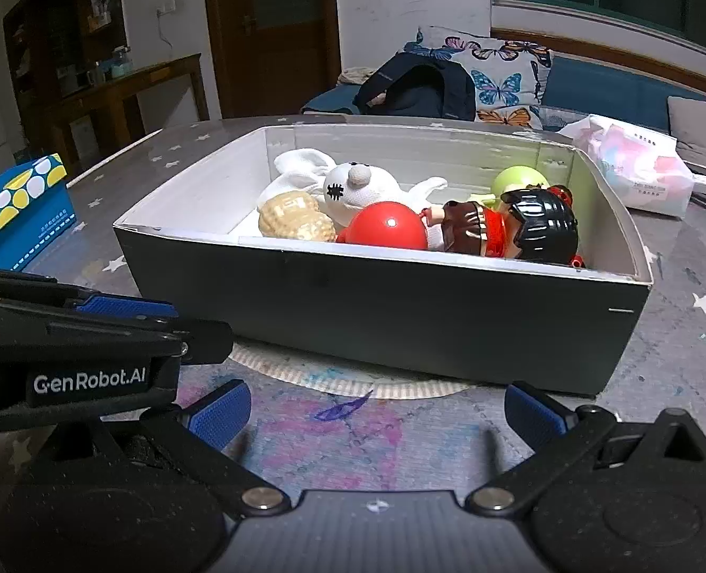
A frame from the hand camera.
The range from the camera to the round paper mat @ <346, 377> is 20 cm.
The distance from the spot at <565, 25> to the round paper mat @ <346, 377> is 251 cm.
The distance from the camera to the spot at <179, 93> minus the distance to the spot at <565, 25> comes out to 63 cm.
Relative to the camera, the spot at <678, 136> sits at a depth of 127 cm.
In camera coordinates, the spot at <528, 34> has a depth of 168 cm.
